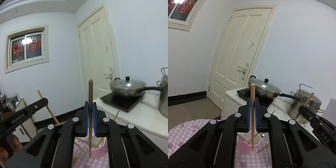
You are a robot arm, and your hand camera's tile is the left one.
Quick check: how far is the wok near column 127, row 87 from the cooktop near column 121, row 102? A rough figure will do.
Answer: Approx. 0.1 meters
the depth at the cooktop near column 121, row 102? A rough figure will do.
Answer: Approx. 0.5 meters
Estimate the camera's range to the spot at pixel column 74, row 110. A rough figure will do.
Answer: Approx. 1.8 meters
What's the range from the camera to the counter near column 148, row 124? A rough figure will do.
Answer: Approx. 0.3 meters
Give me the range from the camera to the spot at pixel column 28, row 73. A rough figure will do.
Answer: Approx. 1.3 meters
